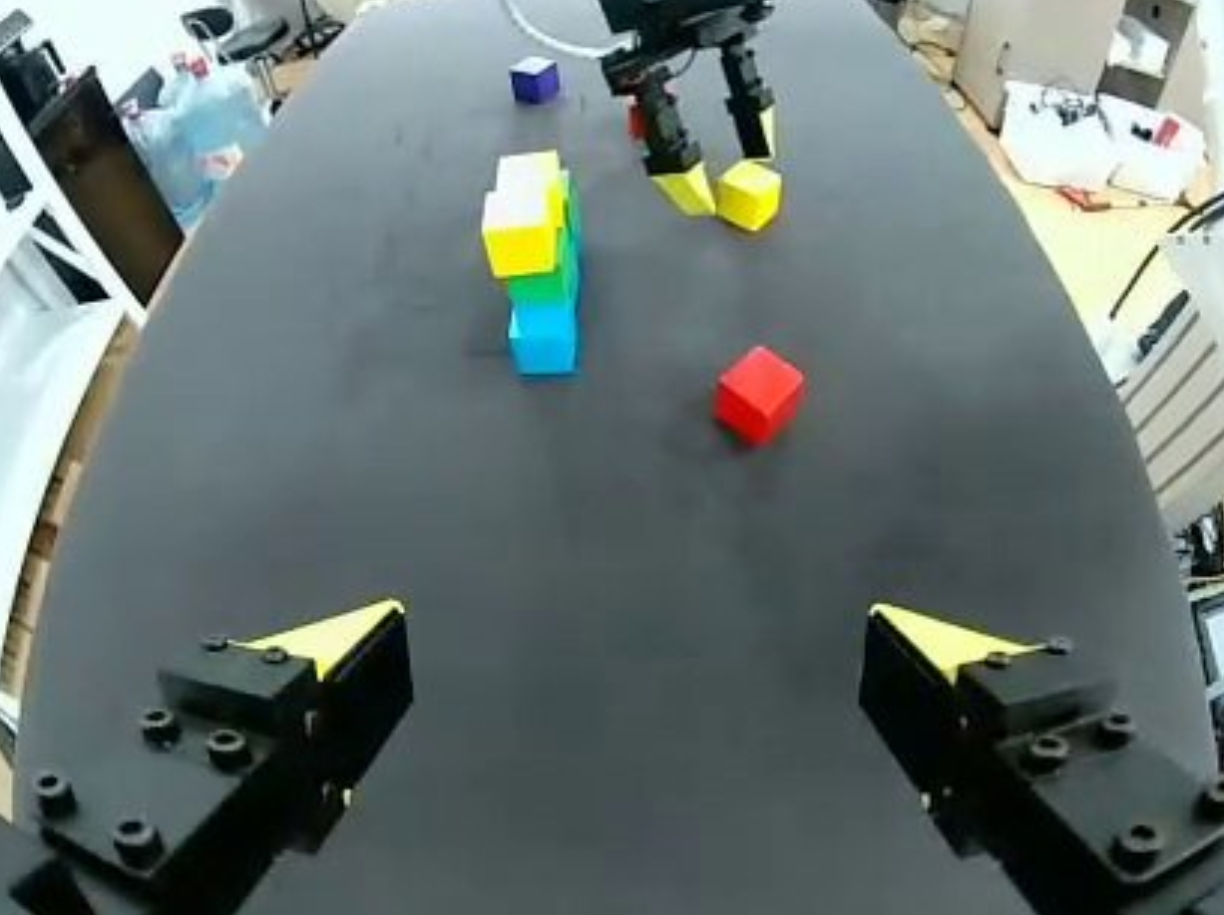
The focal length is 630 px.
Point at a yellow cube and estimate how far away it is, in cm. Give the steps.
Position in the image: (522, 237)
Opposite edges: (483, 235), (554, 228)
Apparent size = √((554 − 483)² + (235 − 228)²) = 71 px
Actual size ≈ 3.3 cm
Depth = focal length × actual size / apparent size = 630 × 3.3 / 71 = 29.3 cm
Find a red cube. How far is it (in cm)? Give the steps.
Position in the image: (761, 393)
Opposite edges: (731, 430), (783, 360)
Apparent size = √((783 − 731)² + (430 − 360)²) = 87 px
Actual size ≈ 4.2 cm
Depth = focal length × actual size / apparent size = 630 × 4.2 / 87 = 30.4 cm
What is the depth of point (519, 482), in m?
0.300
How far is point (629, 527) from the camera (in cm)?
28.4
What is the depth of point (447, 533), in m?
0.285
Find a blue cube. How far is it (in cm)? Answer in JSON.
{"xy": [534, 79], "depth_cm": 49.1}
